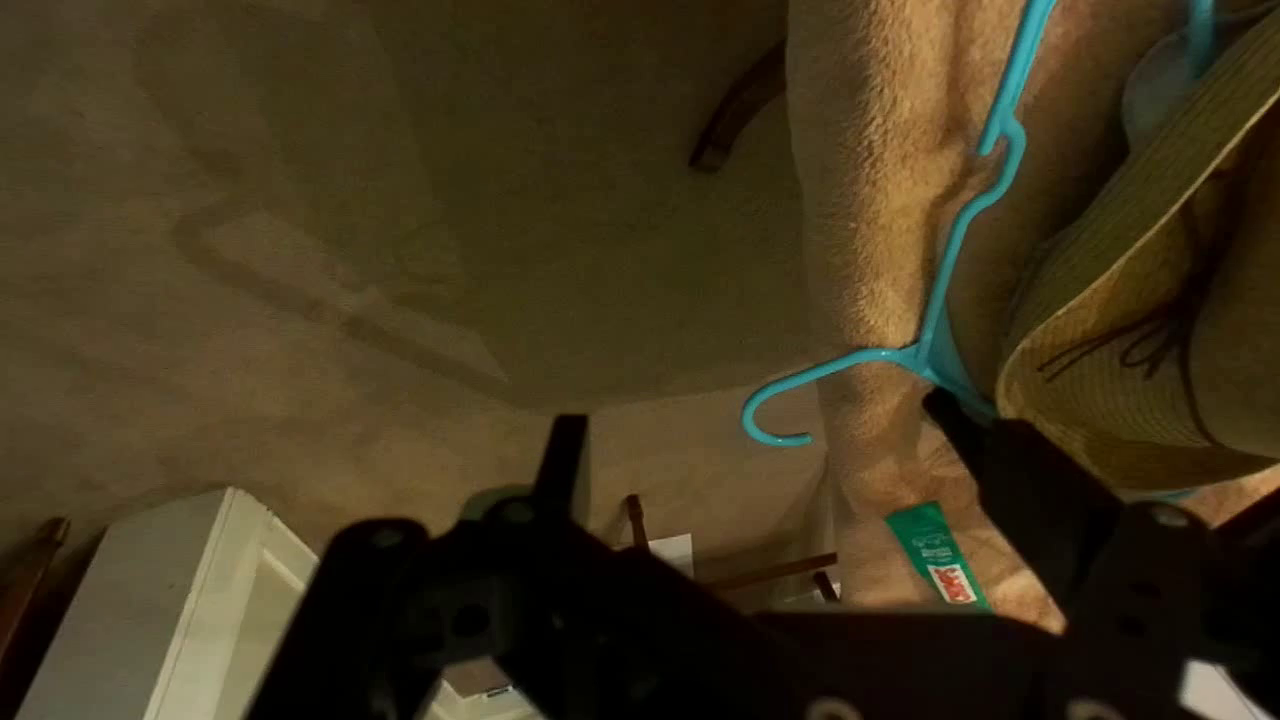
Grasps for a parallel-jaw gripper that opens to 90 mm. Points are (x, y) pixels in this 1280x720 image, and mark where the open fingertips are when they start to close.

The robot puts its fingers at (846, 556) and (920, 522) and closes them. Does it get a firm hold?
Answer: No

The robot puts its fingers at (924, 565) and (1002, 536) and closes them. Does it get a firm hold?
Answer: No

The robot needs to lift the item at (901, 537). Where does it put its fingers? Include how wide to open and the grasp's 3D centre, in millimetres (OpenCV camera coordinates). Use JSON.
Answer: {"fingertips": [[890, 561], [970, 532]], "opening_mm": 53, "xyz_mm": [184, 120, 474]}

